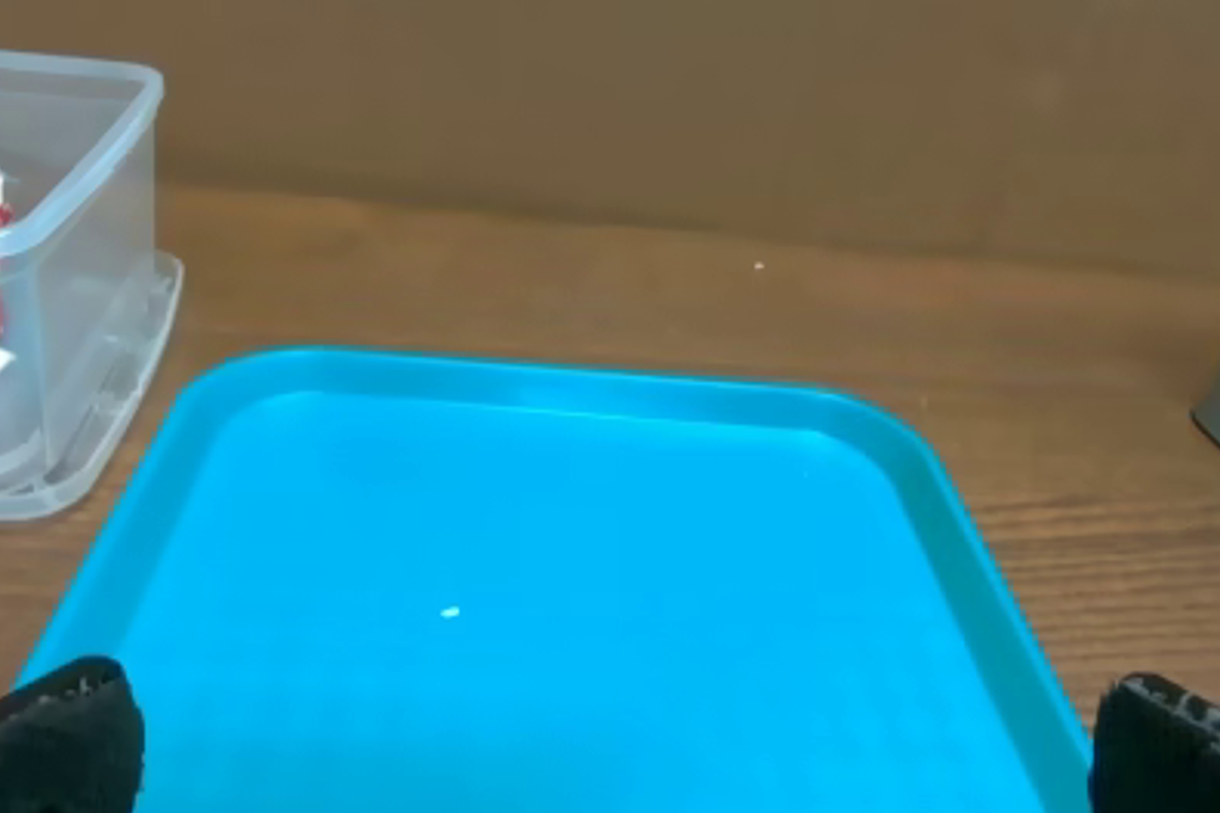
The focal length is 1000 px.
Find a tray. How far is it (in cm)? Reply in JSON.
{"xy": [568, 635], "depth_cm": 32.2}
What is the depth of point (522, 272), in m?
0.54
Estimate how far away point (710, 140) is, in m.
0.59
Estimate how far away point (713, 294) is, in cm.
55.2
